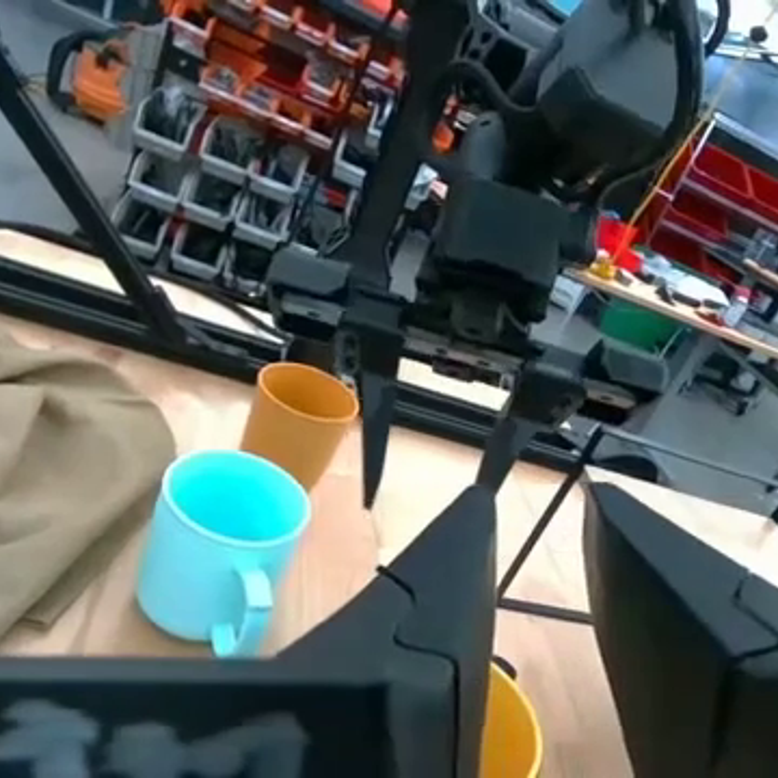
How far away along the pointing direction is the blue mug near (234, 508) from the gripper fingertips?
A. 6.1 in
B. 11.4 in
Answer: B
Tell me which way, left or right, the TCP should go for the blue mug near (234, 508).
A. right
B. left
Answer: B
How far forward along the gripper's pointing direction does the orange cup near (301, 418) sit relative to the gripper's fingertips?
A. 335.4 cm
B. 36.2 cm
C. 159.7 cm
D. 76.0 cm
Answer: B
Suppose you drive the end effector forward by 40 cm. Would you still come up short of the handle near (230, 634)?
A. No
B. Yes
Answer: A
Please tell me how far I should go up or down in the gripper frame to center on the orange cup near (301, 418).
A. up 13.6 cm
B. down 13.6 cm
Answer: B
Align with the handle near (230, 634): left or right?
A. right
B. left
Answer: B
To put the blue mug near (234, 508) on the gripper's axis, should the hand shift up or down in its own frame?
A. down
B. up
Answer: A
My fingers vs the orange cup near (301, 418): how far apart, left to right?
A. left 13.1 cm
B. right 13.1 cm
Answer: A
